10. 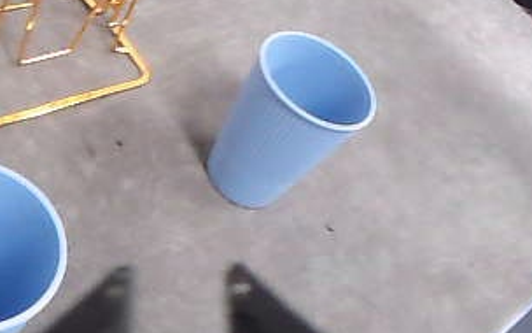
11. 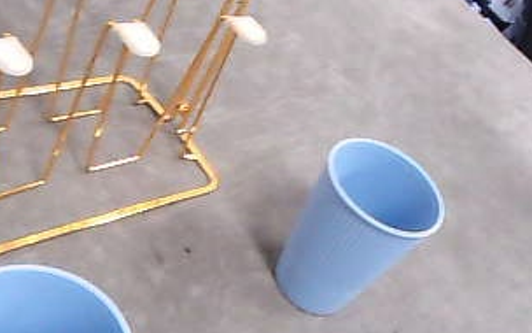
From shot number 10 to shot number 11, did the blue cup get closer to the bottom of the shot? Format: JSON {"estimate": "yes"}
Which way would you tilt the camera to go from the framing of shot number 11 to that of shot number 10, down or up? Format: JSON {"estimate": "down"}
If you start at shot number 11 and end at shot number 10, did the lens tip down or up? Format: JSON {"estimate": "down"}
